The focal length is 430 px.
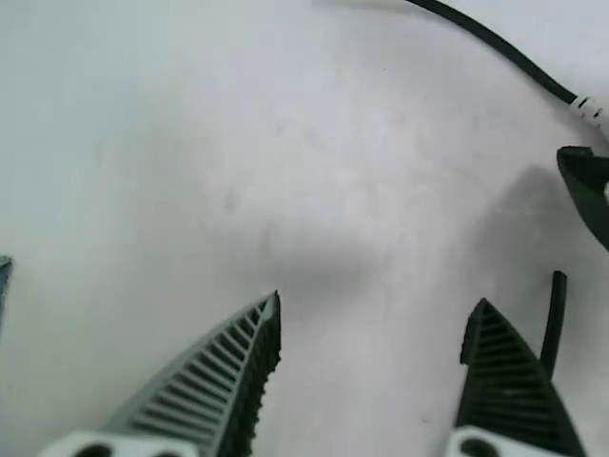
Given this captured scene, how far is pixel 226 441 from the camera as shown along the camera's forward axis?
0.079 metres

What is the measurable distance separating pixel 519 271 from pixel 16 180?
0.818ft

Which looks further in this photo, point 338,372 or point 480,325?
point 338,372

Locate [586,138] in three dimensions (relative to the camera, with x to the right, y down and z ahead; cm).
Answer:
(11.9, -3.8, 18.1)

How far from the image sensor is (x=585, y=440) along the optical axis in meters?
0.152

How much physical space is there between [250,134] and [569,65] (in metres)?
0.149

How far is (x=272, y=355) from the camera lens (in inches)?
4.50

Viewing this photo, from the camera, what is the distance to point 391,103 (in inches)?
7.99

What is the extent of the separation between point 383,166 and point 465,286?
0.063 m

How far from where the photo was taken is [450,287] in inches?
6.88

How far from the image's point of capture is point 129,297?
19.9cm

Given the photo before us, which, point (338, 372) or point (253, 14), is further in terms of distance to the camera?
point (253, 14)

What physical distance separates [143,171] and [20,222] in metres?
0.070

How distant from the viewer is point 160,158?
217mm

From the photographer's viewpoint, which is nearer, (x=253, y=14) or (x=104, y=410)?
(x=104, y=410)

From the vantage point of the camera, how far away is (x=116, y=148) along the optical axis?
0.735 ft

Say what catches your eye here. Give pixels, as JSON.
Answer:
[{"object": "black cord", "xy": [495, 43]}]

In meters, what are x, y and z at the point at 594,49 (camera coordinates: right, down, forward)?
(0.130, -0.081, 0.192)
